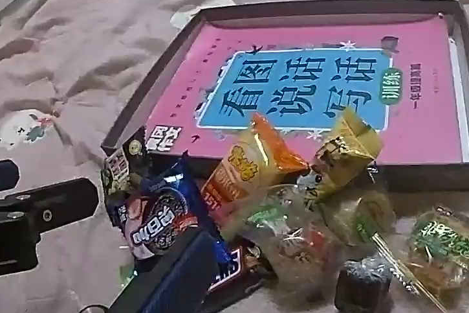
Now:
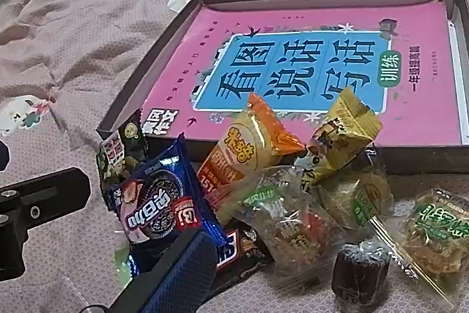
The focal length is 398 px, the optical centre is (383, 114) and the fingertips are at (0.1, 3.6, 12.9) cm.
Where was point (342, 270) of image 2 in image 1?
[344, 287]
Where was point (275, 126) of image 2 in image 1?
[278, 144]
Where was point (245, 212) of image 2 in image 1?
[249, 229]
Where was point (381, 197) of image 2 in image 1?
[383, 215]
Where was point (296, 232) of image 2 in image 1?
[299, 250]
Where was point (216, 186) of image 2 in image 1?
[220, 204]
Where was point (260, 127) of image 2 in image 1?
[263, 146]
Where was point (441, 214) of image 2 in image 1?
[442, 230]
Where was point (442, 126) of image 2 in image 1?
[443, 143]
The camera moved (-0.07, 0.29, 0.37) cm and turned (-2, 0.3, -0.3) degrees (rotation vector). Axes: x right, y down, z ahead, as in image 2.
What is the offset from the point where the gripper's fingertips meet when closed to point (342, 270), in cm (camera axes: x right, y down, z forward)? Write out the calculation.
Same point in image 1: (344, 287)
Lens distortion: too large to triangulate
Estimated depth: about 19.4 cm
Right of the camera: about -2.1 cm
Down from the camera: about 8.1 cm
From the fingertips = (right, down, depth) - fingertips = (-2.1, 8.1, 19.4) - (0.1, 3.6, 12.9) = (-2.2, 4.5, 6.5) cm
If I closed now, would that point be between the fingertips? no
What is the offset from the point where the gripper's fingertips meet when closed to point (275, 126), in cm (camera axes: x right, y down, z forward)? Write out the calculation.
Same point in image 1: (278, 144)
Lens distortion: small
Corrected for the turn = (278, 144) rotated by (2, -0.3, 0.3) degrees = (276, 130)
Parallax in y = 130 - 126 = 4 px, too small to triangulate
Estimated depth: about 22.9 cm
Right of the camera: about -6.4 cm
Down from the camera: about 0.7 cm
From the fingertips = (right, down, depth) - fingertips = (-6.4, 0.7, 22.9) - (0.1, 3.6, 12.9) = (-6.5, -2.9, 10.0) cm
If I closed now, would that point be between the fingertips? no
